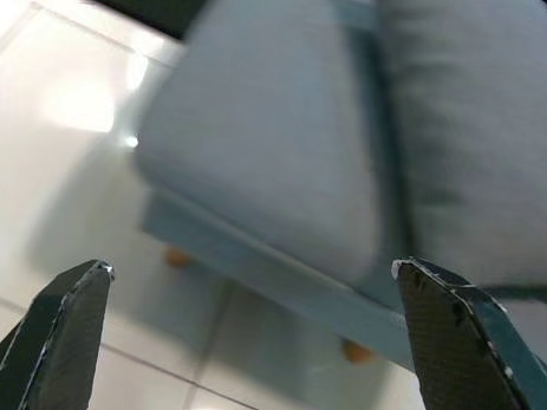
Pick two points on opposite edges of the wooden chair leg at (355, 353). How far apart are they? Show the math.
Actual size ≈ 5.4 cm
Endpoints: (343, 348), (370, 360)
Size in pixels = sqrt((370 - 343)^2 + (360 - 348)^2) = 30 px
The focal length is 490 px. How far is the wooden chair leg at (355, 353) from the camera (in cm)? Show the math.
Depth = focal length * actual size / size in pixels = 490 * 5.4 / 30 = 88.2 cm
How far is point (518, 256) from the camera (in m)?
0.436
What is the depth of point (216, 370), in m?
0.822
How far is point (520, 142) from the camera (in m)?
0.463
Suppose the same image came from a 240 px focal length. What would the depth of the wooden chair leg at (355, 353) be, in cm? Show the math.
Depth = focal length * actual size / size in pixels = 240 * 5.4 / 30 = 43.2 cm
